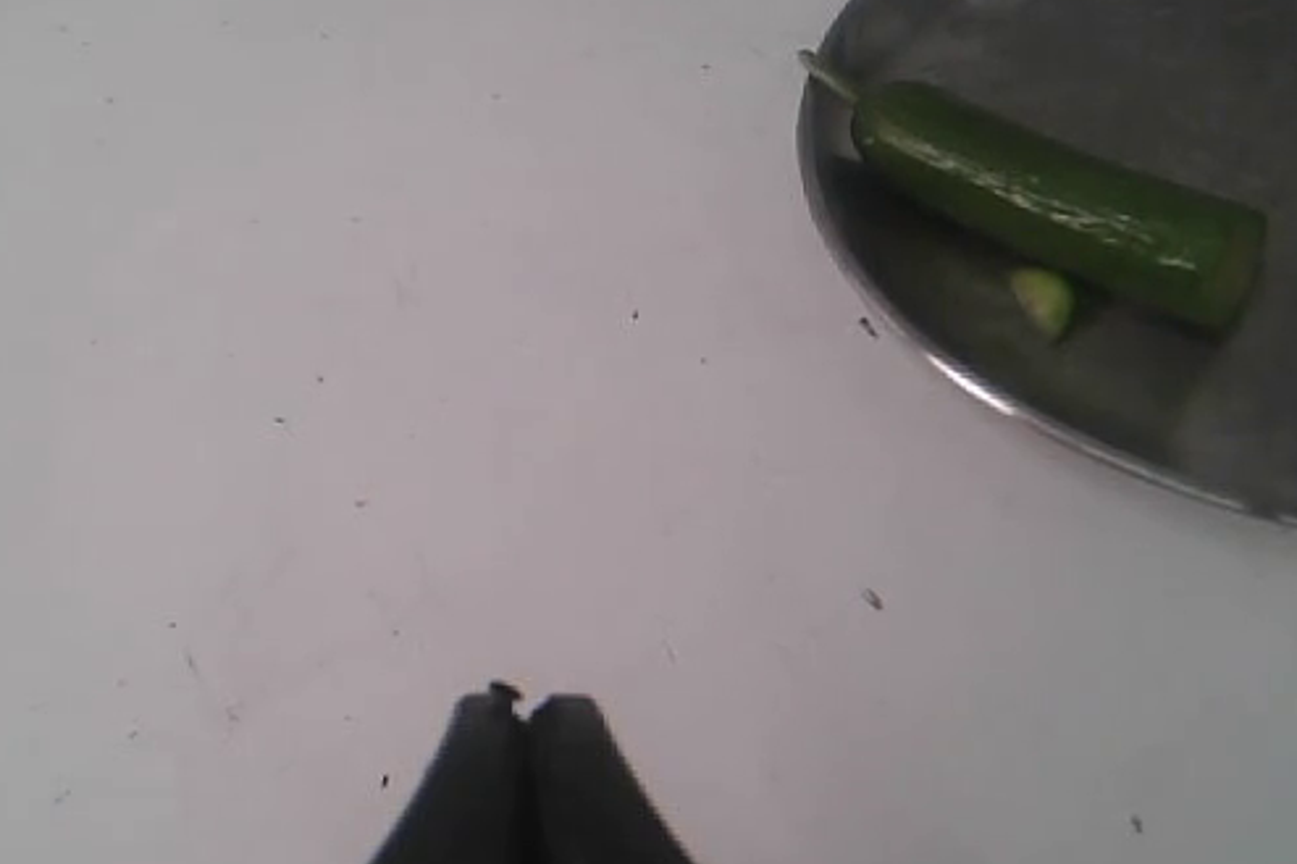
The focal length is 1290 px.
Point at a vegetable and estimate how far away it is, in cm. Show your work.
Pixel: (1051, 200)
Opposite edges: (852, 127), (1257, 281)
Apparent size = √((1257 − 852)² + (281 − 127)²) = 433 px
Physical size ≈ 9.5 cm
Depth = focal length × physical size / apparent size = 1290 × 9.5 / 433 = 28.3 cm
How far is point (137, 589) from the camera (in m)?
0.277
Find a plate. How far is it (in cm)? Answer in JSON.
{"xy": [1222, 56], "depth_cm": 33.8}
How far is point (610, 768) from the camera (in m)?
0.099
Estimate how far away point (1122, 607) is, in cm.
23.6
